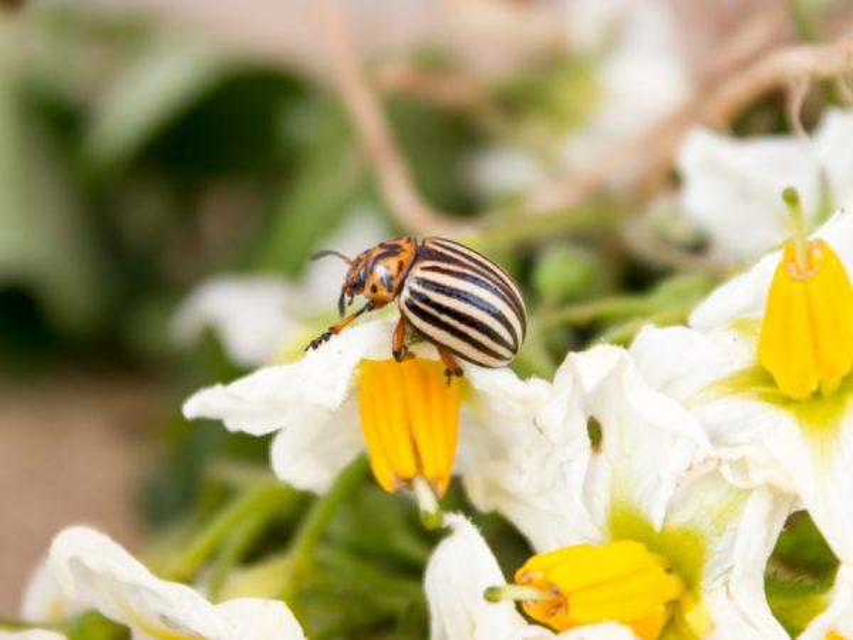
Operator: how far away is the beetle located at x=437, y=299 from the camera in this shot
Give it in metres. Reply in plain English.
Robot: The distance from the camera to the beetle located at x=437, y=299 is 0.097 metres.
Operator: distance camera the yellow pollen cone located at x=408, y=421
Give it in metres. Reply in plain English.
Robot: In this image, the depth of the yellow pollen cone located at x=408, y=421 is roughly 0.098 metres.
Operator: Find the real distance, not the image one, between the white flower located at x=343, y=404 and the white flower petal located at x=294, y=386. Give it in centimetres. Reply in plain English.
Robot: The straight-line distance between the white flower located at x=343, y=404 and the white flower petal located at x=294, y=386 is 0.5 centimetres.
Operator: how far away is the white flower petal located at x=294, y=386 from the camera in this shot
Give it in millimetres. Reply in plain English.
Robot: The depth of the white flower petal located at x=294, y=386 is 97 millimetres.
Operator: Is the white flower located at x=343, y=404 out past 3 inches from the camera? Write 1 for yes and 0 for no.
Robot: 1
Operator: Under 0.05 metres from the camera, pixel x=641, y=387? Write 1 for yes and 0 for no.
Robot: 0
